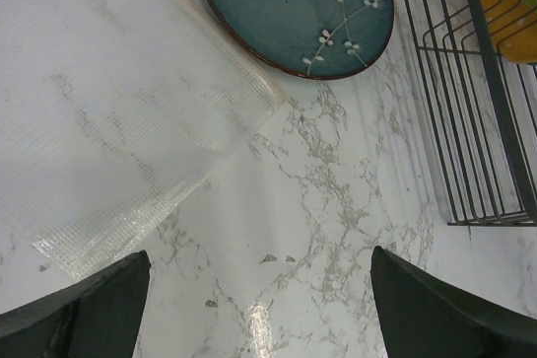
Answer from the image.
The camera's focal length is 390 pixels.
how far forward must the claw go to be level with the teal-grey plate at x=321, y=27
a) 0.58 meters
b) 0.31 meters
b)
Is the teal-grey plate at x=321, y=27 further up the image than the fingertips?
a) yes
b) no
a)
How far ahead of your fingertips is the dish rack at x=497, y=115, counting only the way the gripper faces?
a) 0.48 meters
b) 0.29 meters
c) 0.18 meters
c)
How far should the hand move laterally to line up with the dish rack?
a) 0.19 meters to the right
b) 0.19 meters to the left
a)
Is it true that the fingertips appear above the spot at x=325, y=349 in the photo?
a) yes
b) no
a)
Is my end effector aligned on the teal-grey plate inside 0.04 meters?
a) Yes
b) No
b)
